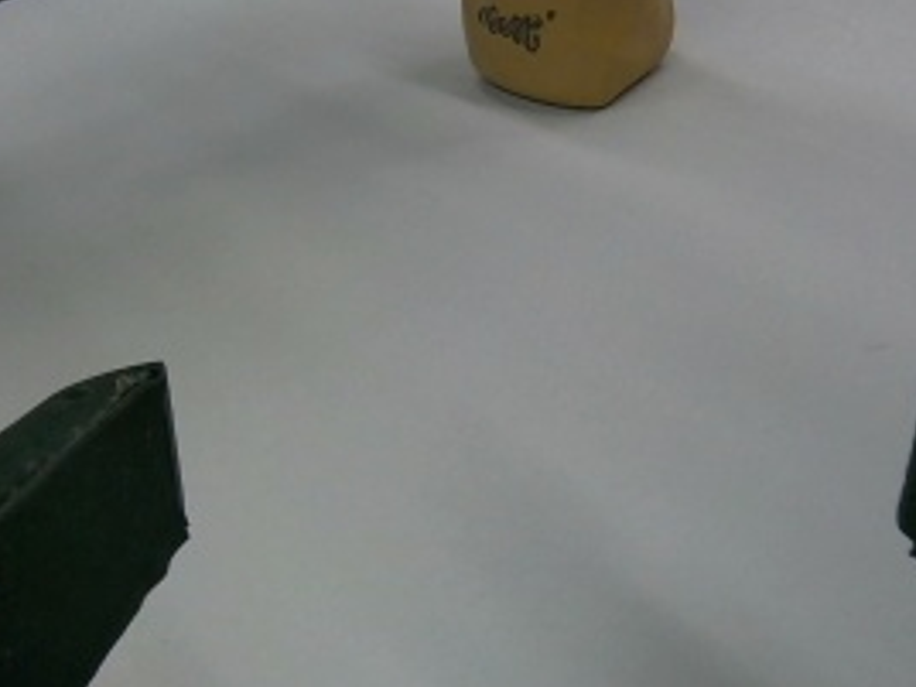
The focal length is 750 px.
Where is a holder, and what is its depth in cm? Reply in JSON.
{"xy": [572, 15], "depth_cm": 26.3}
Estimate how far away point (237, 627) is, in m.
0.162
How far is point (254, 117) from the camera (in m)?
0.332
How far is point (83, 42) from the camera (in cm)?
43.6
